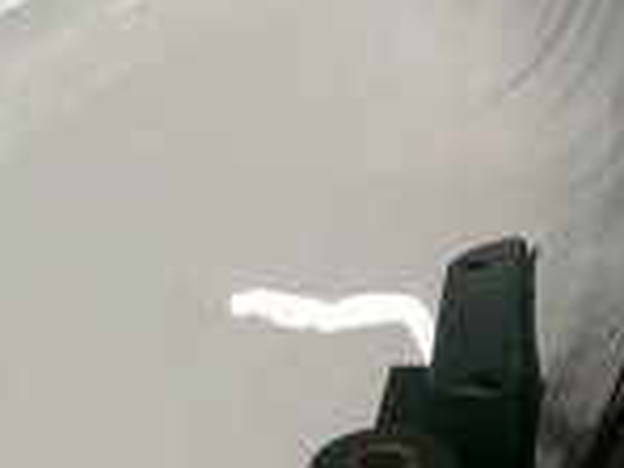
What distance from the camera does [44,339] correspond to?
6.36 inches

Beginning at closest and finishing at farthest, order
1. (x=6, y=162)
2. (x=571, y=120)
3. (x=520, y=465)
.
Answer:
(x=520, y=465)
(x=571, y=120)
(x=6, y=162)

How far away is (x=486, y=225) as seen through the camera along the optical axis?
0.125m

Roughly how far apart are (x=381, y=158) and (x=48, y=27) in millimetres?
82

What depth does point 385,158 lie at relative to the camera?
145 mm

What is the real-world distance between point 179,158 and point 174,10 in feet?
0.104

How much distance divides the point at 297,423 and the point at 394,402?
43mm

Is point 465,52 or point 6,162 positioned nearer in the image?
point 465,52

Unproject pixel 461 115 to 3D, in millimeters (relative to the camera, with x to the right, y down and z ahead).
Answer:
(23, -18, 138)

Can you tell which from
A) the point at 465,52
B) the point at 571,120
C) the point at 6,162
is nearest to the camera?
the point at 571,120

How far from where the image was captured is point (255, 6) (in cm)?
17.6

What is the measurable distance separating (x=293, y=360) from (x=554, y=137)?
4.8cm

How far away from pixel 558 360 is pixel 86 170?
0.348 feet

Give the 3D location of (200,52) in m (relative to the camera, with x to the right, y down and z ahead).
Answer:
(-0.019, -0.033, 0.179)

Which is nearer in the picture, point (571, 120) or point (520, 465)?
point (520, 465)

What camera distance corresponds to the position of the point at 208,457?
0.128 metres

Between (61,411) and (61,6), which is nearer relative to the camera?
(61,411)

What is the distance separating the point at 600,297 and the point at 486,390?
0.106 feet

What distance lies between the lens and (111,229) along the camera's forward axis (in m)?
0.170

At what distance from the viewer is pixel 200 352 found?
0.464 ft

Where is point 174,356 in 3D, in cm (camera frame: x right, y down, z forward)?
(-1.9, 1.8, 14.3)

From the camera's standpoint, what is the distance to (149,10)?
18.8 cm

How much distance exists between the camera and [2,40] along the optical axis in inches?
7.68
